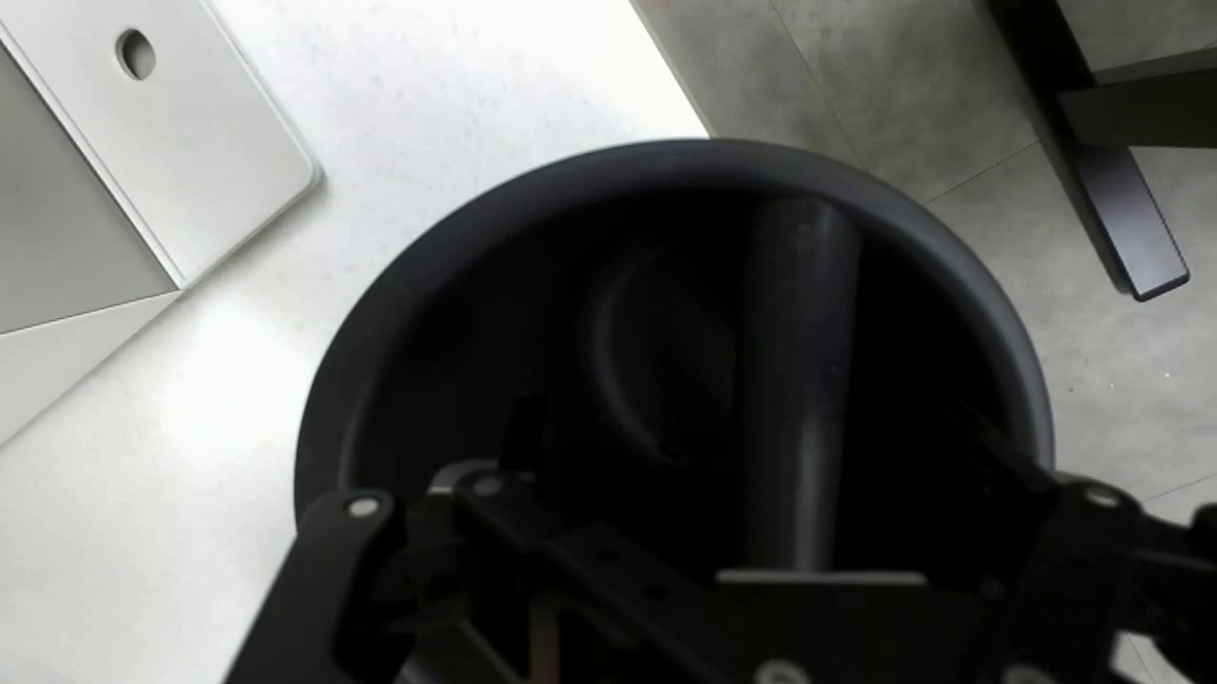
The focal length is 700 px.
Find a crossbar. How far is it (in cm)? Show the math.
Position in the image: (800, 380)
Edge pixels: (742, 380), (847, 388)
Span in pixels = sqrt((847 - 742)**2 + (388 - 380)**2) = 105 px
Actual span ~ 2.4 cm
Depth = focal length * actual span / span in pixels = 700 * 2.4 / 105 = 16.0 cm
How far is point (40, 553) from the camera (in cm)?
44.4
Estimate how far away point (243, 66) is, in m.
0.302
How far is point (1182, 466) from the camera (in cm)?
112.3
